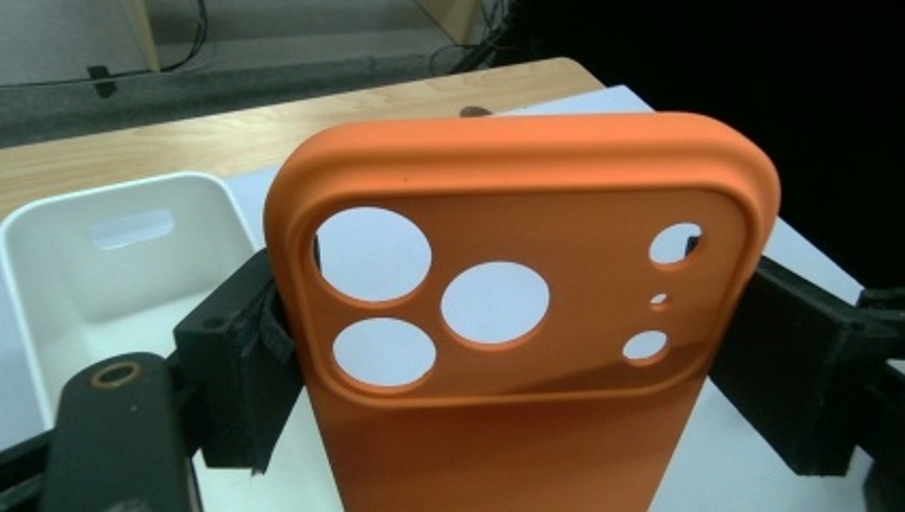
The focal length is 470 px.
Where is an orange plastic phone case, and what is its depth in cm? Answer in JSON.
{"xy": [536, 425], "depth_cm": 9.1}
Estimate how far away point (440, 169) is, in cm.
6.4
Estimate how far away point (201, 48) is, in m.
1.56
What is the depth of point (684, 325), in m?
0.08
